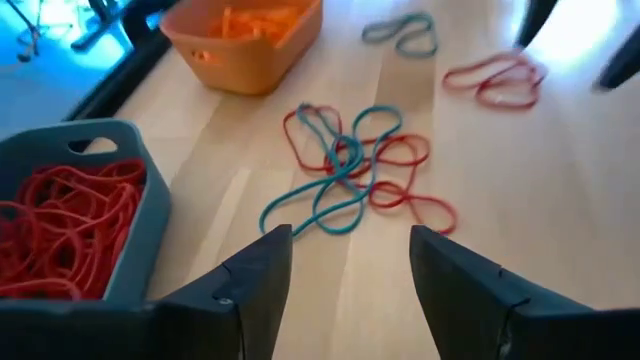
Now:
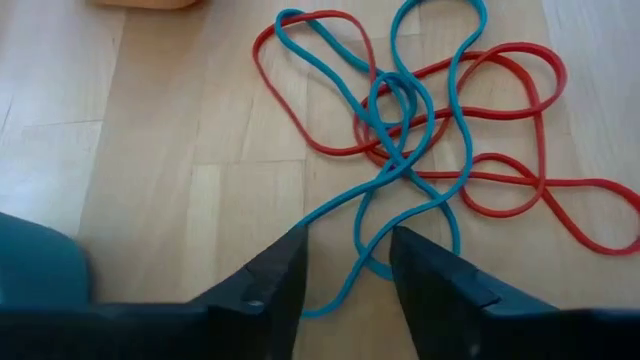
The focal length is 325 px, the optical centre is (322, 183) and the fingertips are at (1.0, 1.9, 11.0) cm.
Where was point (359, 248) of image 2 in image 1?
[313, 213]
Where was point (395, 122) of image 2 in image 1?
[345, 160]
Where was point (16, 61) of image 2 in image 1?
[157, 108]
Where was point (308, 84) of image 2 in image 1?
[307, 138]
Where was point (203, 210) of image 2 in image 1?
[236, 186]
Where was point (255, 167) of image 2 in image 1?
[269, 171]
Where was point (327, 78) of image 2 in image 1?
[318, 137]
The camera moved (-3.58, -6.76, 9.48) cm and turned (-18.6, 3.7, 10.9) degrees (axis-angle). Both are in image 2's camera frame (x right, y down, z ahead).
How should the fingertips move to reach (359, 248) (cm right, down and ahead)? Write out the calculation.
Same point in image 1: (313, 213)
Lens distortion: small
With the camera's turn undone = (313, 213) rotated by (18.6, -3.7, -10.9) degrees = (287, 110)
Disparity in y = 110 - 248 = -138 px
Pixels from centre = 110 - 183 = -73 px
Depth = (focal length * move down - pixels from centre * move ahead) / disparity = (325 * (-6.76) - (-73) * 9.48) / (-138) = (-2197 - (-692.04)) / (-138) = -1504.96 / (-138) = 10.9 cm
Right of the camera = (x - centre x) * depth / focal length = (359 - 322) * 10.9 / 325 = 1.2 cm
Down from the camera = (y - centre y) * depth / focal length = (248 - 183) * 10.9 / 325 = 2.2 cm
From the fingertips = (right, down, depth) - fingertips = (1.2, 2.2, 10.9) - (1.0, 1.9, 11.0) = (0.2, 0.3, -0.1) cm
Between the fingers? yes
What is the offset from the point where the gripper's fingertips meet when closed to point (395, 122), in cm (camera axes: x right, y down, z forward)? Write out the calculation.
Same point in image 1: (345, 160)
Lens distortion: small
With the camera's turn undone = (345, 160) rotated by (18.6, -3.7, -10.9) degrees = (309, 46)
Disparity in x = 309 - 395 = -86 px
Pixels from centre = 309 - 322 = -13 px
Depth = (focal length * move right - pixels from centre * move ahead) / disparity = (325 * (-3.58) - (-13) * 9.48) / (-86) = (-1163.5 - (-123.24)) / (-86) = -1040.26 / (-86) = 12.1 cm
Right of the camera = (x - centre x) * depth / focal length = (395 - 322) * 12.1 / 325 = 2.7 cm
Down from the camera = (y - centre y) * depth / focal length = (122 - 183) * 12.1 / 325 = -2.3 cm
From the fingertips = (right, down, depth) - fingertips = (2.7, -2.3, 12.1) - (1.0, 1.9, 11.0) = (1.7, -4.2, 1.1) cm
Between the fingers? no
